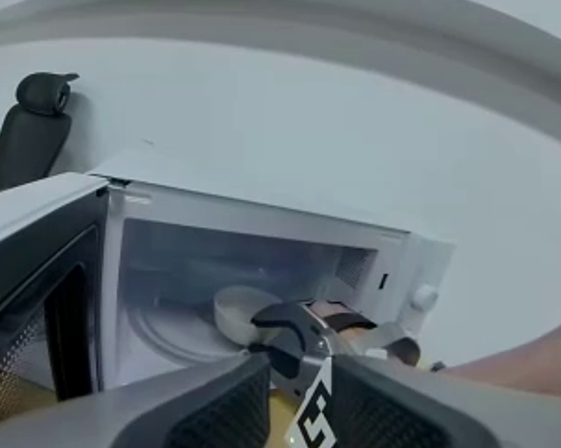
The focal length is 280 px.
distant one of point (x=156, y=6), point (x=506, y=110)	point (x=156, y=6)
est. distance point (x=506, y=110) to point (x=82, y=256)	0.866 m
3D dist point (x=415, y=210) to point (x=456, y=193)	0.115 m
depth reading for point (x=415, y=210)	0.666 m
